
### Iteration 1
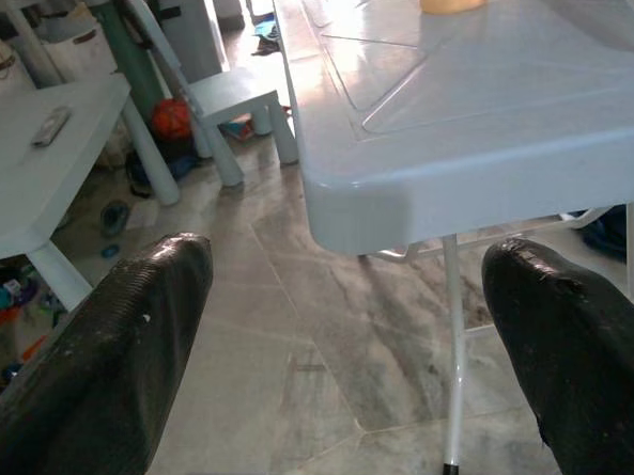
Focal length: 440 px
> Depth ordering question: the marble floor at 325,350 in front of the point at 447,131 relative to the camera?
No.
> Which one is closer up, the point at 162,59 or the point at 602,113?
Looking at the point at 162,59 and the point at 602,113, the camera sits closer to the point at 602,113.
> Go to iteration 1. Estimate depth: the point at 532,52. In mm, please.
The depth of the point at 532,52 is 258mm.

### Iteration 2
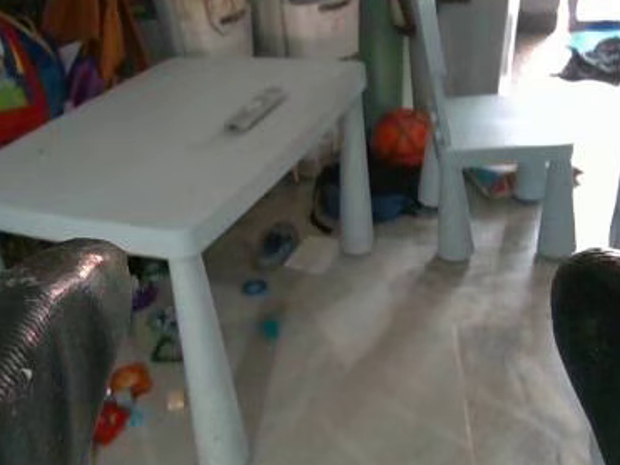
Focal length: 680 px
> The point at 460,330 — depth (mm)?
The distance between the lens and the point at 460,330 is 1236mm.
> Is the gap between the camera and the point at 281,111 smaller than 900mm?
No.
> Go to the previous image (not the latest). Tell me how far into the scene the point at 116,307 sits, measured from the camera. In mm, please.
The point at 116,307 is at a depth of 65mm.
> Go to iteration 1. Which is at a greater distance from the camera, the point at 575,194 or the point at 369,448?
Of the point at 575,194 and the point at 369,448, the camera is farther from the point at 369,448.
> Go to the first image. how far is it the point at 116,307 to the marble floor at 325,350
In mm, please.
Between the point at 116,307 and the marble floor at 325,350, the distance is 899mm.
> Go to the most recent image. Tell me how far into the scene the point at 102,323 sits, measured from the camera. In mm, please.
Along the camera's viewing axis, the point at 102,323 is 90mm out.
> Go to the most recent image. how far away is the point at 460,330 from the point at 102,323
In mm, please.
The point at 102,323 and the point at 460,330 are 1198mm apart.
